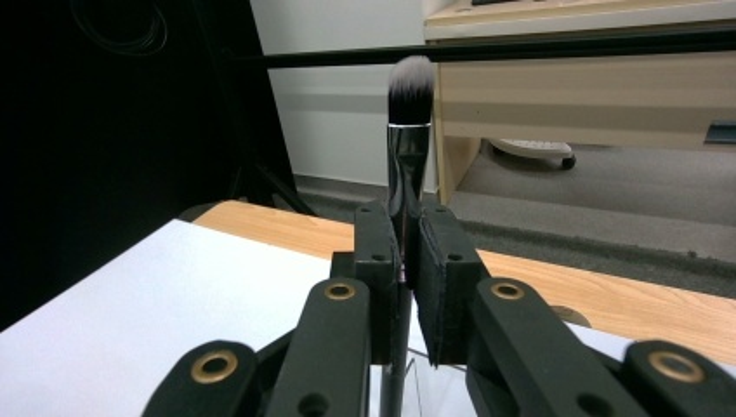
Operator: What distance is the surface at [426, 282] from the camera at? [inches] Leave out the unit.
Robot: 3
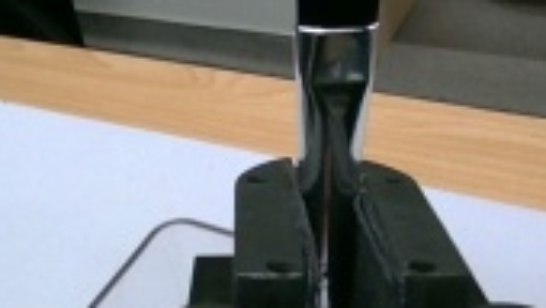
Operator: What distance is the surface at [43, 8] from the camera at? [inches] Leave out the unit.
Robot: 59
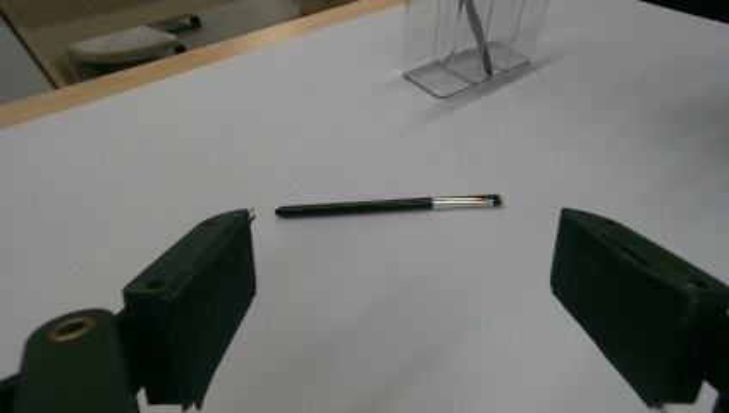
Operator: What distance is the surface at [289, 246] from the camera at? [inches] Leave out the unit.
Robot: 9
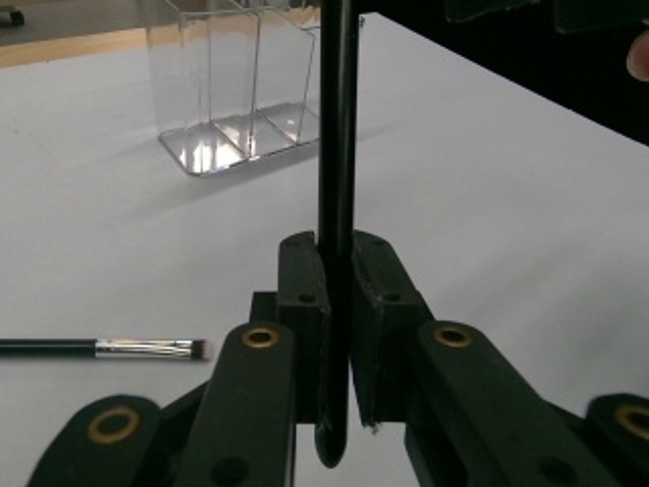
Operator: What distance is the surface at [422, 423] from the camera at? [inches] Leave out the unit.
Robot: 3
